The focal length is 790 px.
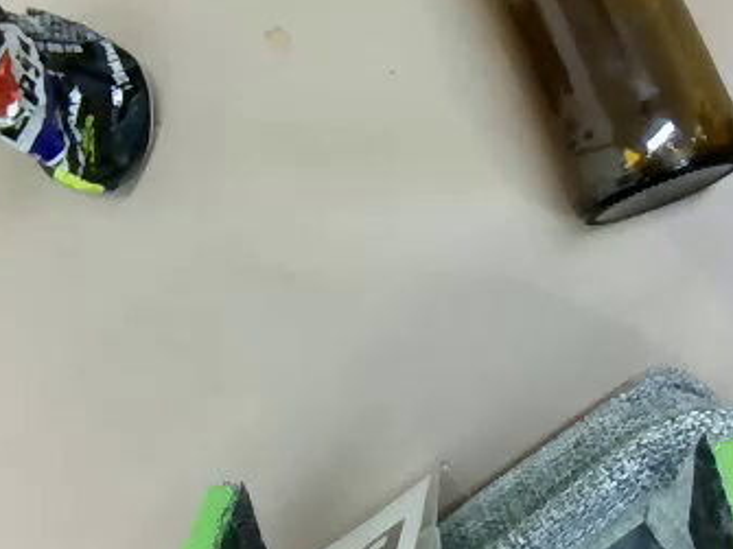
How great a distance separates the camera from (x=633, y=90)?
19.7 centimetres

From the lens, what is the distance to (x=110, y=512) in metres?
0.271

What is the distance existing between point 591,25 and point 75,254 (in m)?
0.198

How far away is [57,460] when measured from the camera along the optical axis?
0.278 m

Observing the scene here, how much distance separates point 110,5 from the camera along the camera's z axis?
0.954 ft

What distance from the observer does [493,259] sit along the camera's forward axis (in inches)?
9.80

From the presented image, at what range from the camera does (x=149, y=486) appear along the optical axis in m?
0.269

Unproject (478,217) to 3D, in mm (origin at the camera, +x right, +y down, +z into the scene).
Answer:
(36, -18, 251)

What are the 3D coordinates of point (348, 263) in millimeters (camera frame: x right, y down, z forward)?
(-6, -4, 260)

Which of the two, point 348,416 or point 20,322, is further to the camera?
point 20,322

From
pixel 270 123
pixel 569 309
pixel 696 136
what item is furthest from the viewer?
pixel 270 123

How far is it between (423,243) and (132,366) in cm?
11.2

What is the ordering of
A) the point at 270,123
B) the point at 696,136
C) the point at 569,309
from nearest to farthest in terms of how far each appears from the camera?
the point at 696,136
the point at 569,309
the point at 270,123

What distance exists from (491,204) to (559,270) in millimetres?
30

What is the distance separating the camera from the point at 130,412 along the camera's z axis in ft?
0.895

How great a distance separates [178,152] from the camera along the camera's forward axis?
0.277 m

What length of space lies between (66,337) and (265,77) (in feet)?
0.398

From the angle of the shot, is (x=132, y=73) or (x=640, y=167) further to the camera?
(x=132, y=73)

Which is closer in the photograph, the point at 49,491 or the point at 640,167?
the point at 640,167

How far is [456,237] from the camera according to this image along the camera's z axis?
0.828ft

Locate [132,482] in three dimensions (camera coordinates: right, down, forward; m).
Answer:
(-0.084, 0.075, 0.271)

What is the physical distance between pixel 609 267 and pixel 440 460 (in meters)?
0.081

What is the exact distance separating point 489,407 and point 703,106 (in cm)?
11.2
